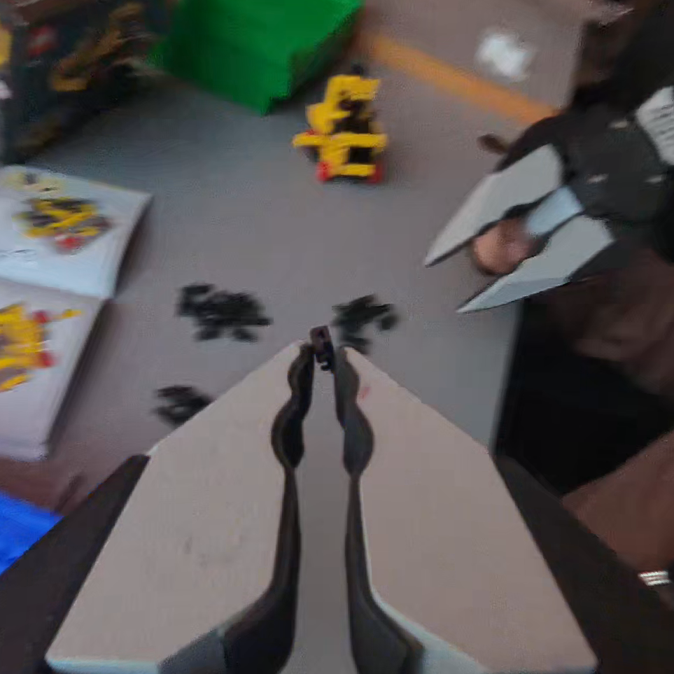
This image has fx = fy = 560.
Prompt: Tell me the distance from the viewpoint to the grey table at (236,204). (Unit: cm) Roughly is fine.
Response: about 47 centimeters

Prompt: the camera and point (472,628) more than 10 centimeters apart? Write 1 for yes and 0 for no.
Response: 0

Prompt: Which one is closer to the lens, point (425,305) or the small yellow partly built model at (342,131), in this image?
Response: point (425,305)

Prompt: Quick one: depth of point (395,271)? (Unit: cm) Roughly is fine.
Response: about 47 centimeters

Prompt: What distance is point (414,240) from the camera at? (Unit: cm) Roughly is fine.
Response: about 50 centimeters

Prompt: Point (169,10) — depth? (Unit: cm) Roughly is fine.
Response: about 48 centimeters

